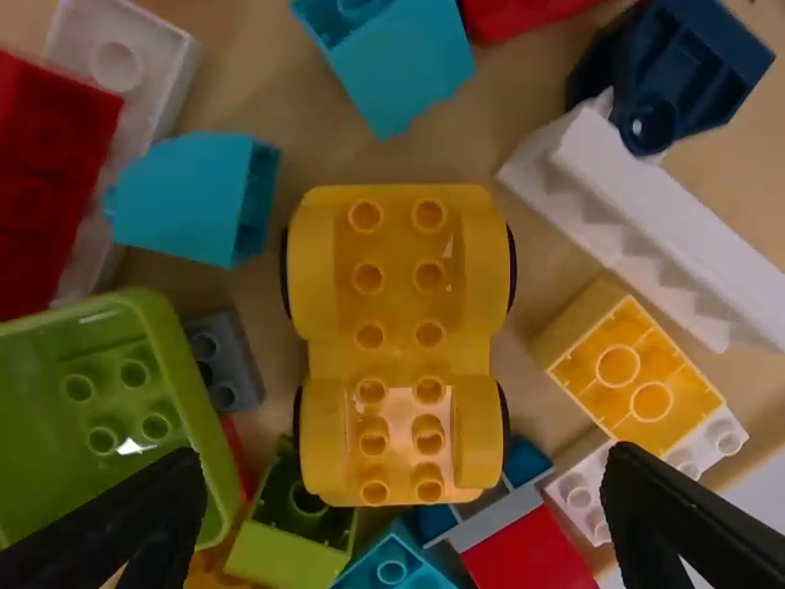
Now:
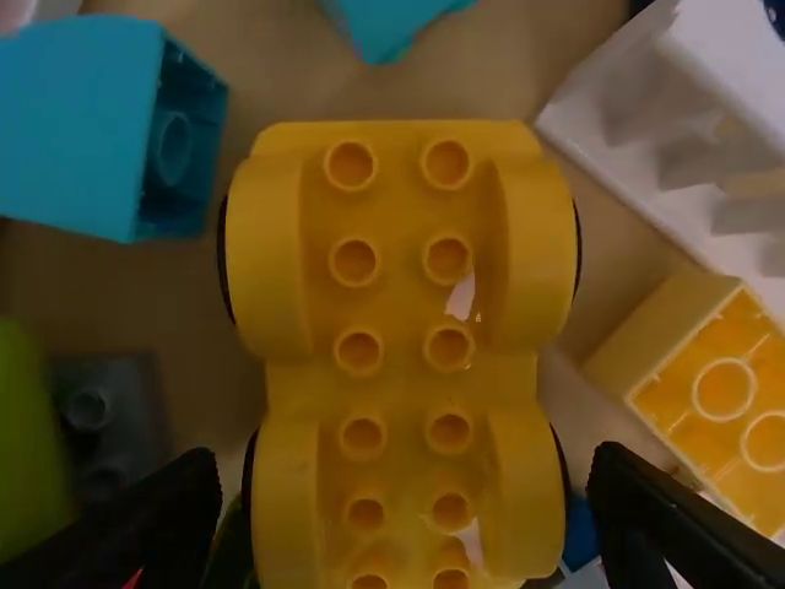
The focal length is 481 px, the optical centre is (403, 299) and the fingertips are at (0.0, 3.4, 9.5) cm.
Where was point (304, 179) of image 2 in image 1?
[336, 225]
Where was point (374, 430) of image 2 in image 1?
[379, 388]
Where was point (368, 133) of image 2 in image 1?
[377, 194]
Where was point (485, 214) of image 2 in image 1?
[453, 251]
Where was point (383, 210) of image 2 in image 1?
[388, 248]
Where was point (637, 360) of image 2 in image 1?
[560, 344]
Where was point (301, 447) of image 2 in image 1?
[330, 398]
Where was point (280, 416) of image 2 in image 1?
[317, 378]
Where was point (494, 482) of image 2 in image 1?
[458, 424]
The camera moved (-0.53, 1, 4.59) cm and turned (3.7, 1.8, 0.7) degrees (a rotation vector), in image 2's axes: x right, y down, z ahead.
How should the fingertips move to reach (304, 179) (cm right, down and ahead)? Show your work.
Match in image 1: (336, 225)
Lens distortion: small
Corrected for the turn = (336, 225) rotated by (-3.7, -1.8, -0.7) degrees = (320, 257)
Parallax in y = 257 - 179 = 78 px
Pixels from centre = 257 - 299 = -42 px
Depth = (focal length · move down - pixels from centre · move ahead) / parallax = (481 · 1 - (-42) · 4.59) / 78 = (481 - (-192.78)) / 78 = 673.78 / 78 = 8.6 cm
Right of the camera = (x - centre x) · depth / focal length = (304 - 403) · 8.6 / 481 = -1.8 cm
Down from the camera = (y - centre y) · depth / focal length = (179 - 299) · 8.6 / 481 = -2.1 cm
Offset = (right, down, depth) - fingertips = (-1.8, -2.1, 8.6) - (0.0, 3.4, 9.5) = (-1.8, -5.5, -0.9) cm
Between the fingers? no
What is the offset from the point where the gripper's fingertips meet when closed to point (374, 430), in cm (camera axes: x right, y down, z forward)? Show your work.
Match in image 1: (379, 388)
Lens distortion: small, but the shift is too small to rely on once the turn is undone
Depth by eye ≈ 8.5 cm
Right of the camera = (x - centre x) · depth / focal length = (374 - 403) · 8.5 / 481 = -0.5 cm
Down from the camera = (y - centre y) · depth / focal length = (430 - 299) · 8.5 / 481 = 2.3 cm
Offset = (right, down, depth) - fingertips = (-0.5, 2.3, 8.5) - (0.0, 3.4, 9.5) = (-0.5, -1.1, -1.0) cm
Between the fingers? maybe
